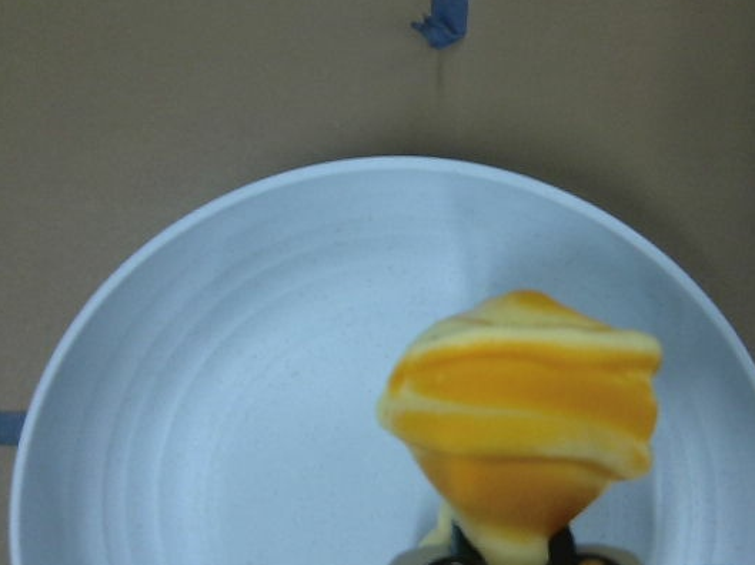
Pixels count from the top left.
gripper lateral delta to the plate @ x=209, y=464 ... Left 8.4 cm
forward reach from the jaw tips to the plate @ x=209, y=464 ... 3.4 cm
